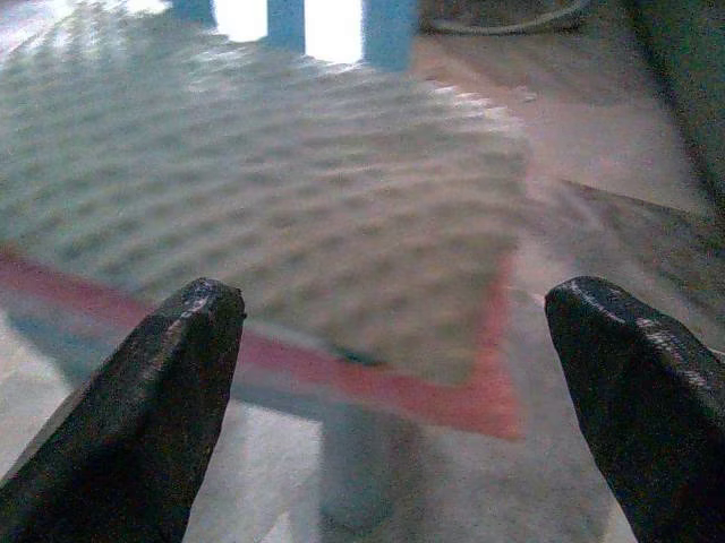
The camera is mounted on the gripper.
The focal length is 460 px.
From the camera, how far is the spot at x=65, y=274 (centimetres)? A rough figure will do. Roughly 21 centimetres from the viewpoint.
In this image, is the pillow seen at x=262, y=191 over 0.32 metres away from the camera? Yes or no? no
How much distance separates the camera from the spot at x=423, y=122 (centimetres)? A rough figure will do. It's 25 centimetres away.
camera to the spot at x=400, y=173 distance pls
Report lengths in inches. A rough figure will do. 8 inches from the camera.
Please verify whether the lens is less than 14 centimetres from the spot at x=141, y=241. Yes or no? no
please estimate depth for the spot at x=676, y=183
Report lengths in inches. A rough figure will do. Around 34 inches.
